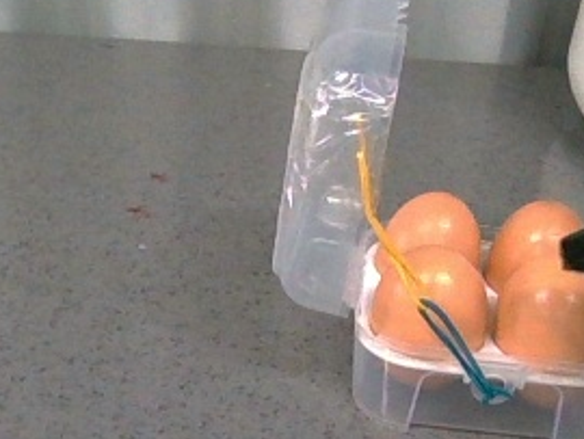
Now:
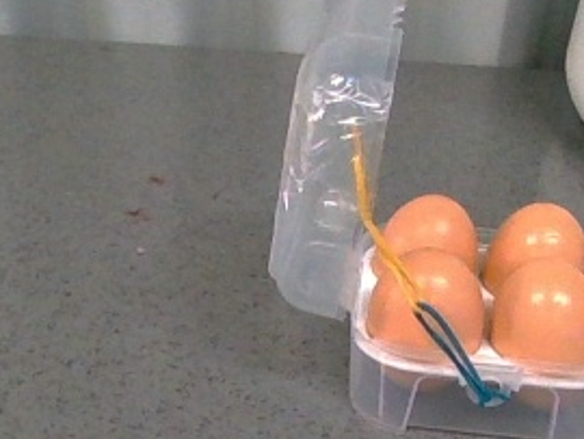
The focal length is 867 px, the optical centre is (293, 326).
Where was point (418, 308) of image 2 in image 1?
[422, 305]
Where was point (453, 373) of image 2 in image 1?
[457, 370]
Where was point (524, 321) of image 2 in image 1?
[528, 318]
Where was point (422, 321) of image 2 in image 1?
[426, 318]
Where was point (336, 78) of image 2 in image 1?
[340, 74]
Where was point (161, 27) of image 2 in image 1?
[161, 23]
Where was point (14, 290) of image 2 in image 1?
[15, 287]
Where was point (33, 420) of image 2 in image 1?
[35, 417]
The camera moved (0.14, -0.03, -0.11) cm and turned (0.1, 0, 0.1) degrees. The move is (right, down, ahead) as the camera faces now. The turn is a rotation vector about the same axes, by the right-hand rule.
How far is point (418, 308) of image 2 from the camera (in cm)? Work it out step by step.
Same point in image 1: (422, 305)
Lens distortion: small
Corrected for the turn = (422, 305) rotated by (-0.1, 0, -0.1) degrees = (422, 306)
Disparity in x = 422 - 418 = 4 px, too small to triangulate
Depth by eye ≈ 30.0 cm
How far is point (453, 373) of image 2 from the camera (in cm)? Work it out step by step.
Same point in image 1: (457, 370)
Lens distortion: small
Corrected for the turn = (457, 370) rotated by (-0.1, 0, -0.1) degrees = (457, 371)
Disparity in x = 457 - 453 = 4 px, too small to triangulate
Depth by eye ≈ 30.5 cm
